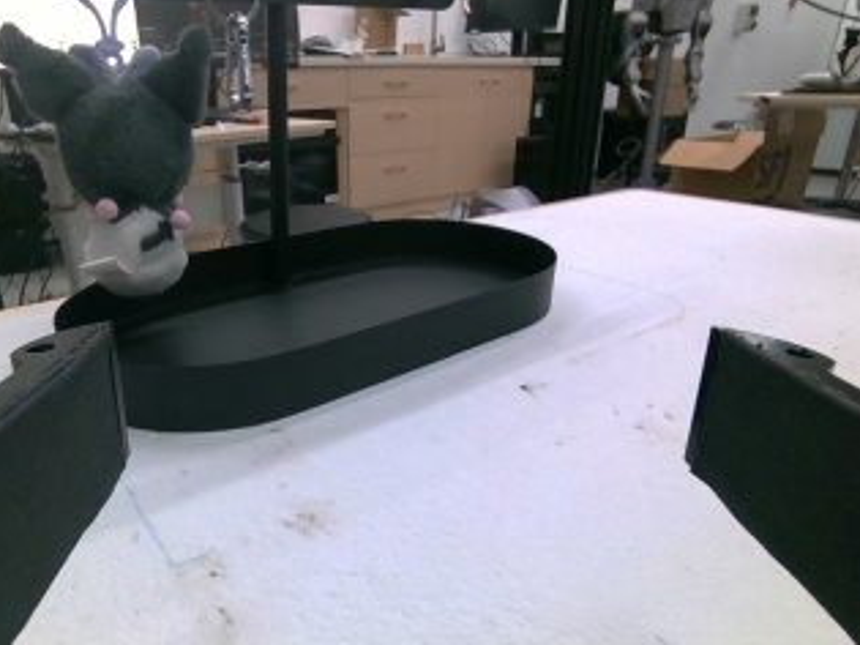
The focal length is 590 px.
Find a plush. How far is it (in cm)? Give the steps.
Position in the image: (124, 116)
Edge pixels: (97, 279), (100, 52)
Size in the image = √((100 − 97)² + (279 − 52)²) = 227 px
True size ≈ 11.3 cm
Distance = focal length × true size ÷ size in the image = 590 × 11.3 ÷ 227 = 29.4 cm
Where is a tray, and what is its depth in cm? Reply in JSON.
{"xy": [399, 293], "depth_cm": 38.4}
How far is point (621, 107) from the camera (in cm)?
349.0
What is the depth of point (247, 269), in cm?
38.2
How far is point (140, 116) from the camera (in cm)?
27.6
